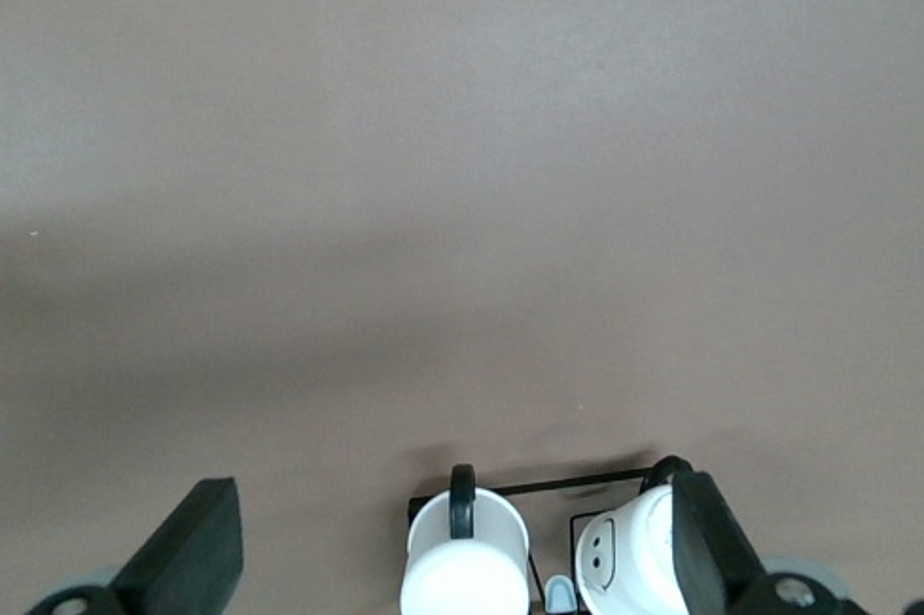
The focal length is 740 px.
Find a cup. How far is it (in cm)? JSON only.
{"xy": [466, 600], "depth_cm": 49.4}
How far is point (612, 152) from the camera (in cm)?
60.1
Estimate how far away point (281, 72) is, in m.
0.58
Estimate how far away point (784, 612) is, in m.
0.10
